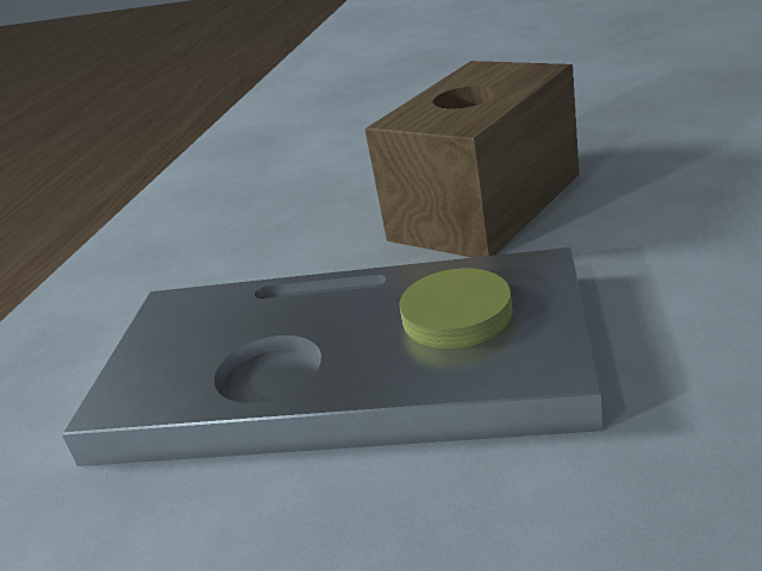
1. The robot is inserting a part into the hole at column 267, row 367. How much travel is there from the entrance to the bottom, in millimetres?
5
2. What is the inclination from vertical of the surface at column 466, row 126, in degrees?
90
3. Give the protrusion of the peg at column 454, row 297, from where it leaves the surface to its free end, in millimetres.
7
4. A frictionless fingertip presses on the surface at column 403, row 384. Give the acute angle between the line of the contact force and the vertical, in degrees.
0
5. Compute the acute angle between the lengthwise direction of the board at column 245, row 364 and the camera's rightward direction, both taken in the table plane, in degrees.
6
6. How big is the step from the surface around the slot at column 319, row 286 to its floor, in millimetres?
4
